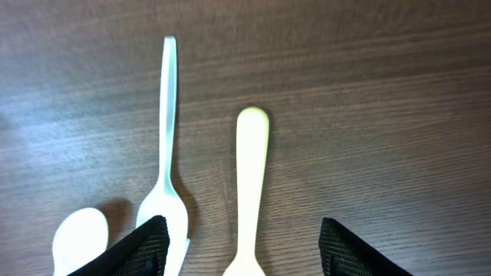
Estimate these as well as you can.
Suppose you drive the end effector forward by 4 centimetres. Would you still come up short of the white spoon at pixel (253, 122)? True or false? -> True
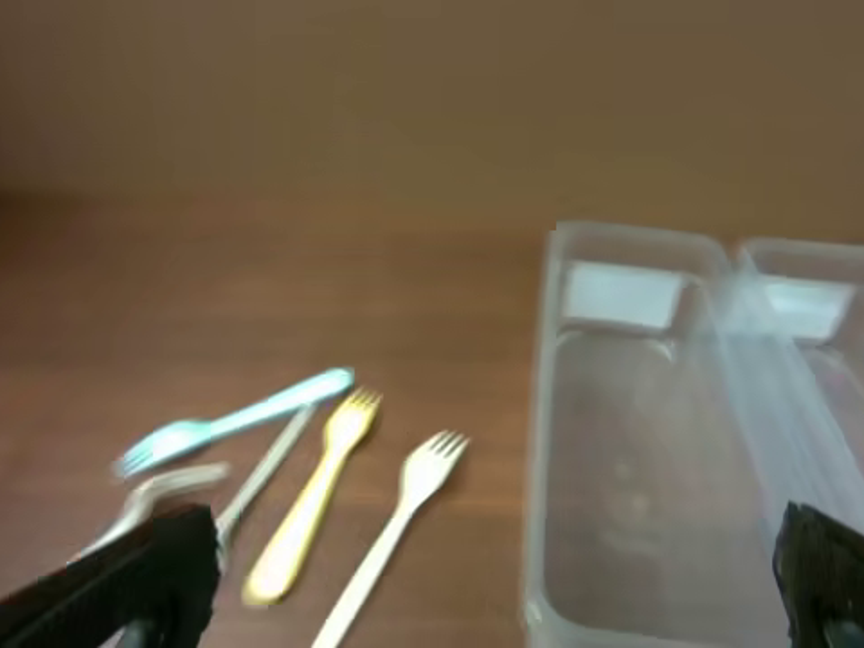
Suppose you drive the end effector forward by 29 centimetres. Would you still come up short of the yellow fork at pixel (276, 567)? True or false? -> False
